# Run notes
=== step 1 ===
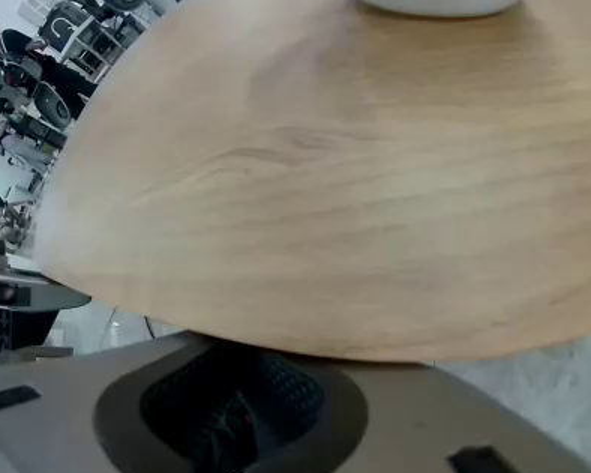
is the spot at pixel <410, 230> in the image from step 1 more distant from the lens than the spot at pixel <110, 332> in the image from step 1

no

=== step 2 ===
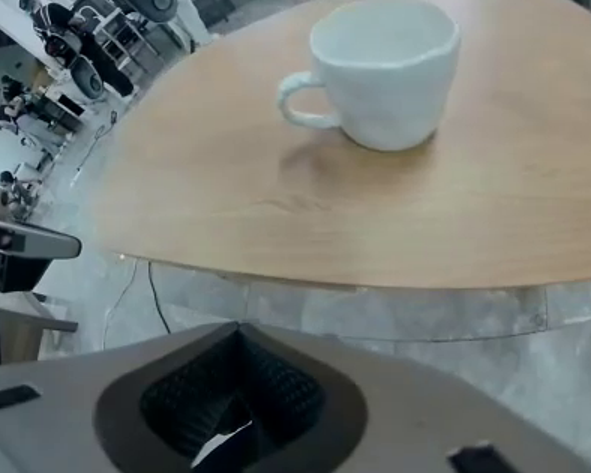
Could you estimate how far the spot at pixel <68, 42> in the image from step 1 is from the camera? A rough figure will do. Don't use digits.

one hundred fifteen centimetres

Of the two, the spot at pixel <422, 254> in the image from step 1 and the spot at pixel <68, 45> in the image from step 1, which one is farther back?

the spot at pixel <68, 45> in the image from step 1

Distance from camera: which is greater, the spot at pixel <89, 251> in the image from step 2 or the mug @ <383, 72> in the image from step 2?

the spot at pixel <89, 251> in the image from step 2

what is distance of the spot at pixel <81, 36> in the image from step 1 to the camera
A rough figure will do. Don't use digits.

one hundred twenty-three centimetres

